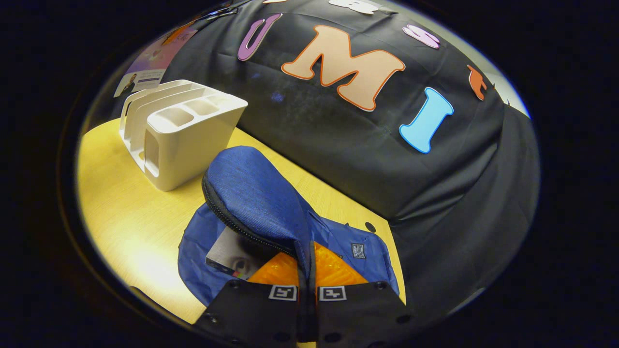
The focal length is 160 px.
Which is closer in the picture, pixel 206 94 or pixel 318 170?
pixel 206 94

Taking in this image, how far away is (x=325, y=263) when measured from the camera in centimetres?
10.0

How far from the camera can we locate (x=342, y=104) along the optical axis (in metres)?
0.483

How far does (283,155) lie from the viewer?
0.621 meters

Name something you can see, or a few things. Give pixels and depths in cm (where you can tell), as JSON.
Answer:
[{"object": "table", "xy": [125, 217]}, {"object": "bookshelf", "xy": [181, 130], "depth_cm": 15.8}, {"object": "poster", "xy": [152, 63]}]

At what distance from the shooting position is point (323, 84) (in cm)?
45.1

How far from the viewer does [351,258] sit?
11.10 inches

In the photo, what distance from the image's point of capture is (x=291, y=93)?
490 mm

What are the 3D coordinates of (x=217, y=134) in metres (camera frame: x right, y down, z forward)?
(-0.196, -0.109, 0.275)

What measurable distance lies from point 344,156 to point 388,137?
0.622 feet

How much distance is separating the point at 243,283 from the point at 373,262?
0.323 metres

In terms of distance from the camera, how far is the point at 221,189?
10.4 centimetres

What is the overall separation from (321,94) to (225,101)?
13.11 inches

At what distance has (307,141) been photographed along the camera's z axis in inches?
22.63

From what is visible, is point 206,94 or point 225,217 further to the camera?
point 206,94

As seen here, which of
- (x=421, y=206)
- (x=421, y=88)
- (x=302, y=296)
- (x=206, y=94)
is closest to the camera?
(x=302, y=296)

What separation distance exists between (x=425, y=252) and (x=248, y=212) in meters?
0.926

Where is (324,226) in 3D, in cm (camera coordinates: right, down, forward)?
(3.3, 12.4, 34.2)
